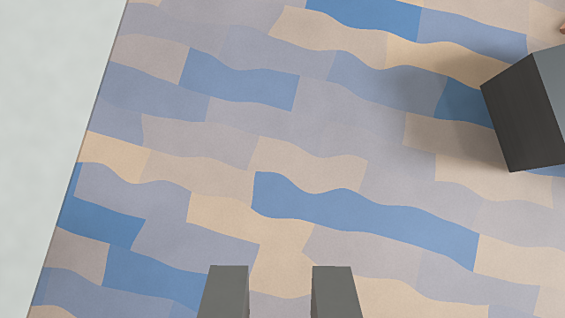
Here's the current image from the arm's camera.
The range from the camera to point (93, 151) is 188 mm.
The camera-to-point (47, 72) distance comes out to 1146 mm.
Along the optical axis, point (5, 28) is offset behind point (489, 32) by 969 mm.
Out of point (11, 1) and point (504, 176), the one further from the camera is point (11, 1).
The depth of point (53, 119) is 1131 mm.
